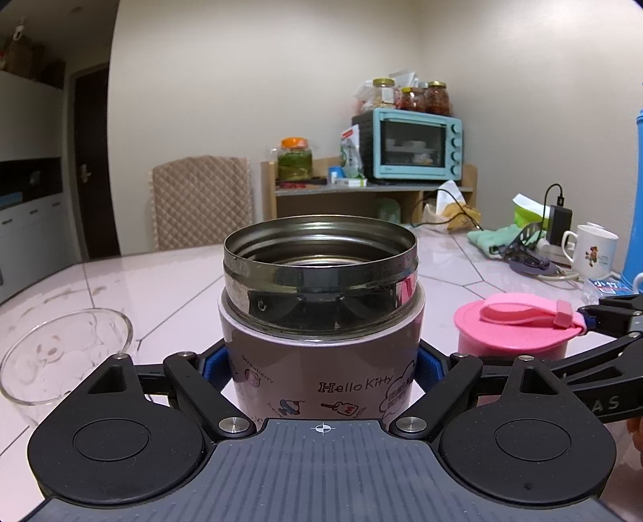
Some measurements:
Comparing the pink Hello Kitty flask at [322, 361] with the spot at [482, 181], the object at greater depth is the spot at [482, 181].
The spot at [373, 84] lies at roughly 42 inches from the camera.
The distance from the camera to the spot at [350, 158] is 47 inches.
